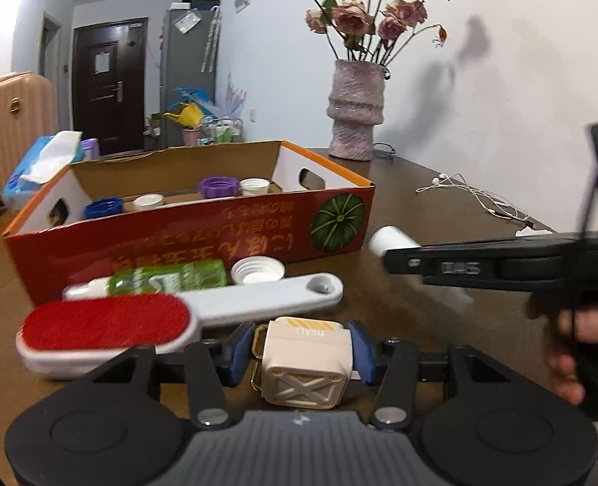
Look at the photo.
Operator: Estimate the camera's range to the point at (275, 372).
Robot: 0.125 meters.
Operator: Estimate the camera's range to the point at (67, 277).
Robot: 0.183 meters.
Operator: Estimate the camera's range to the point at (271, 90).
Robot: 1.587 meters.
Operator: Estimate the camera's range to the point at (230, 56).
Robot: 2.163 meters.
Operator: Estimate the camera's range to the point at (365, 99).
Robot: 0.612 meters.
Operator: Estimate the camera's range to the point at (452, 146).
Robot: 0.659 meters.
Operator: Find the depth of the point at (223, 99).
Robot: 2.451 meters.
